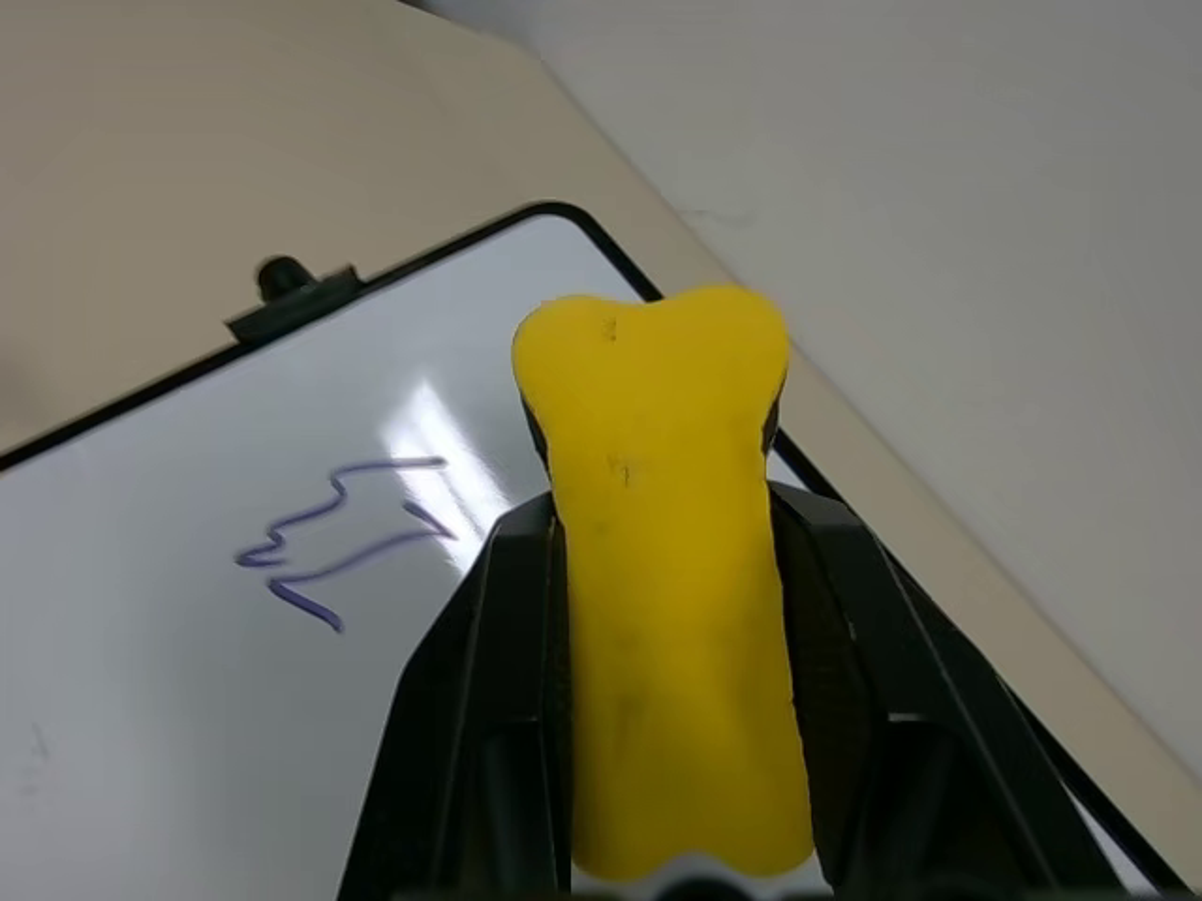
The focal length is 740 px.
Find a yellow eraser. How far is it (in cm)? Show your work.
Location: (662, 584)
Opposite edges: (647, 305), (677, 856)
Span in pixels = sqrt((677 - 647)^2 + (856 - 305)^2) = 552 px
True span ≈ 6.4 cm
Depth = focal length * true span / span in pixels = 740 * 6.4 / 552 = 8.6 cm
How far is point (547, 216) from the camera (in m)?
0.20
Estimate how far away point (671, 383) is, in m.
0.09
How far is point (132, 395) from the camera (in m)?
0.17
